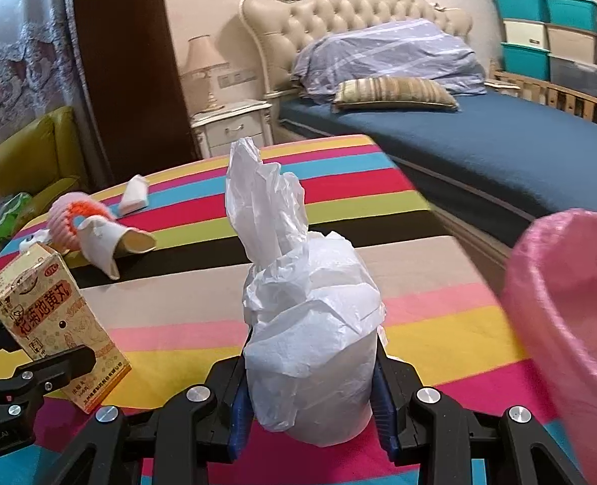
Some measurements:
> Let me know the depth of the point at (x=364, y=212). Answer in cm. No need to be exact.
Around 28 cm.
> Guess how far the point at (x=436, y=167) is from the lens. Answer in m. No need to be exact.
About 0.79 m from the camera.
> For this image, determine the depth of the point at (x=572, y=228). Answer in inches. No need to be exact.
Somewhere near 7 in.
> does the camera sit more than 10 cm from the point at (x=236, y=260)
yes
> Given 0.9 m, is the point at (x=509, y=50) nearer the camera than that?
no
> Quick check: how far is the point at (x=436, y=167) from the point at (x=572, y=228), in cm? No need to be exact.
Somewhere around 65 cm.
